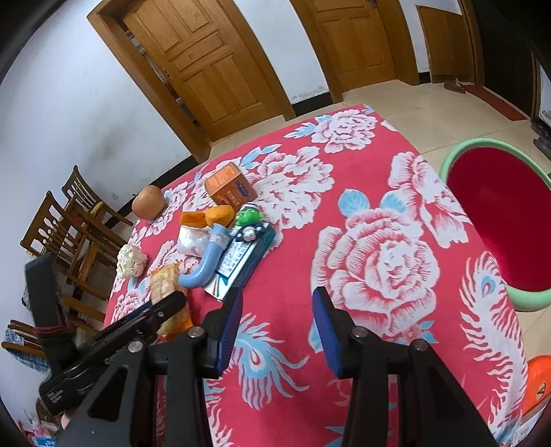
1. the packet located at [165, 278] further than 10 cm from cam
(yes/no)
yes
2. At what distance from the camera does the surface at [396, 86] appear? A rough figure will do. Answer in a sentence.
Its depth is about 135 cm.
3. Which would the camera see as farther away: the surface at [392, 272] or the surface at [145, 319]? Tell me briefly.
Farther: the surface at [392, 272]
4. How far back from the lens is the surface at [102, 190]? A rough figure will do. Tell me briefly.
Depth: 175 cm.
5. distance camera the surface at [191, 275]
A rough figure will do. Tell me briefly.
Approximately 19 cm.
6. Could you work out the distance between the packet located at [165, 278] and the surface at [241, 75]? A rough figure will do. Tell me briefly.
Estimated: 188 cm.
